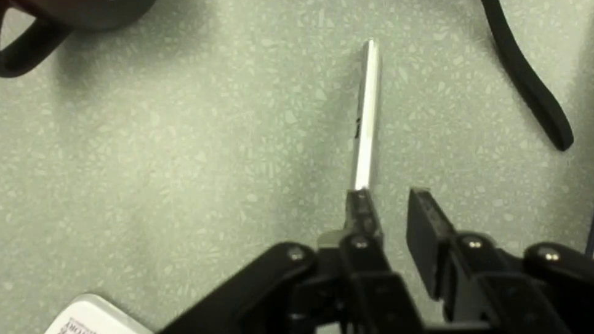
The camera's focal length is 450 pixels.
Tell me the distance from the viewpoint to the thin white stick-shaped marker at pixel <369, 109>. 248 millimeters
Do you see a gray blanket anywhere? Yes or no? no
Point to the light-grey speckled tabletop. <242, 133>
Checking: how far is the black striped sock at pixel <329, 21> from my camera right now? I can't spot any black striped sock.
